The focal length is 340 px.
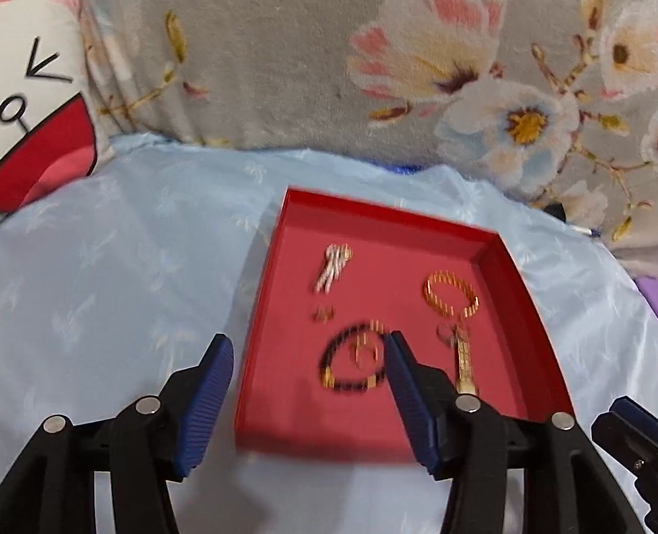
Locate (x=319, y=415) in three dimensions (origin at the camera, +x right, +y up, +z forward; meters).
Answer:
(-0.006, -0.101, 0.216)

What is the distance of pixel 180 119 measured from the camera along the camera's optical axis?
411 mm

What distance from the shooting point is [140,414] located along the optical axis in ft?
0.224

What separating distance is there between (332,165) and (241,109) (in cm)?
14.4

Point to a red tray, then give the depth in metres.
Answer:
(521, 311), 0.288 metres

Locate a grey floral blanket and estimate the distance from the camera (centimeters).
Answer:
(361, 31), 31.9 centimeters

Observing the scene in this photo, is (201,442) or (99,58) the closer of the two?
(201,442)

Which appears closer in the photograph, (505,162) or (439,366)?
(439,366)

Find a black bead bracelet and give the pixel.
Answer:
(353, 360)

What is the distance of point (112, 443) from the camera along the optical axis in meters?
0.057

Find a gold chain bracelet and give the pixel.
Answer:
(451, 295)

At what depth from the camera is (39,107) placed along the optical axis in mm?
241

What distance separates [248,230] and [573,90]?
1.519ft

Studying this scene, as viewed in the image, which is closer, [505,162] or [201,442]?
[201,442]

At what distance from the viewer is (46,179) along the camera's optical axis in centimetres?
27.8

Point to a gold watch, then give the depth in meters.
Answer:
[464, 360], 0.270 meters

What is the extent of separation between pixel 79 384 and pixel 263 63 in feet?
1.275

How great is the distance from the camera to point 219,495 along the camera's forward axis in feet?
0.519

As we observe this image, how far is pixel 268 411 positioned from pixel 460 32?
426 millimetres

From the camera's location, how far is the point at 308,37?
328mm

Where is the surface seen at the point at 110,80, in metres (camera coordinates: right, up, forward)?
(-0.315, 0.270, 0.361)

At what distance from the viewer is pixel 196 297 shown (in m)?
0.261
